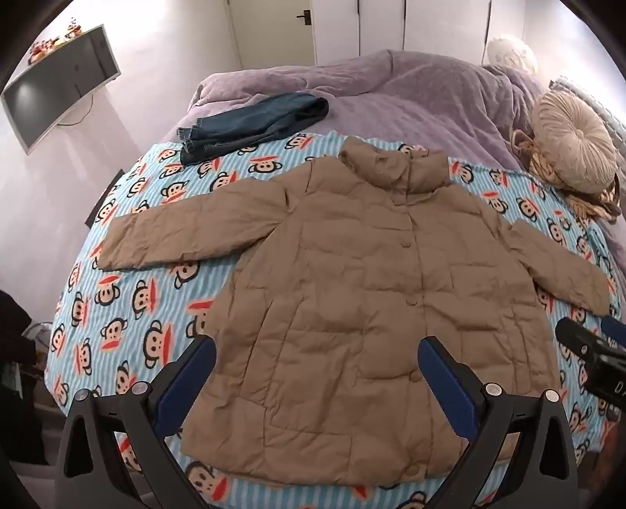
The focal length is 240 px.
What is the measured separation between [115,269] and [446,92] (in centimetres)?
112.7

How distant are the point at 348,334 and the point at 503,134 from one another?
91.8 centimetres

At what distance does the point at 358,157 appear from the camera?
436 millimetres

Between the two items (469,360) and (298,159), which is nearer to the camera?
(469,360)

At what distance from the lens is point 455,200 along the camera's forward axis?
41.5 cm

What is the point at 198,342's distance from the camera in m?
0.097

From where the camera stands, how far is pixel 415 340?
280 millimetres

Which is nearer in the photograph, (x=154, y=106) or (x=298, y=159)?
(x=298, y=159)

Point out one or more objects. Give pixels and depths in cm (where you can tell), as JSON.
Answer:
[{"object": "door", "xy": [273, 31]}, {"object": "monitor", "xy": [58, 82]}, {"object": "bed", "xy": [411, 98], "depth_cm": 70.8}]

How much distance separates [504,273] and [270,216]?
0.416 m

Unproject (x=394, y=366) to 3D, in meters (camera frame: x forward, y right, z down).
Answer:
(0.264, 0.097, 0.120)

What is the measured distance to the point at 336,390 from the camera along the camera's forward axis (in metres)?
0.261

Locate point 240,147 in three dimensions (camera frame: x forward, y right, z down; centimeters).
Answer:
(56.3, -19.5, -31.6)

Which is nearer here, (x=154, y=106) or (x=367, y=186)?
(x=367, y=186)

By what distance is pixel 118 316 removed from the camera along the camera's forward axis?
1.147 ft

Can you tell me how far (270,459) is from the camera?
21.3cm

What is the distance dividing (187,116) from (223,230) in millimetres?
746

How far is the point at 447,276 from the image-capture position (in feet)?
1.096
